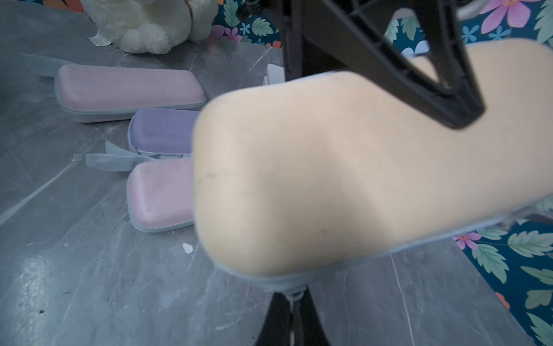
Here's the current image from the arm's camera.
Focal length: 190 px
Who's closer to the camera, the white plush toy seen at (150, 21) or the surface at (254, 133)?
surface at (254, 133)
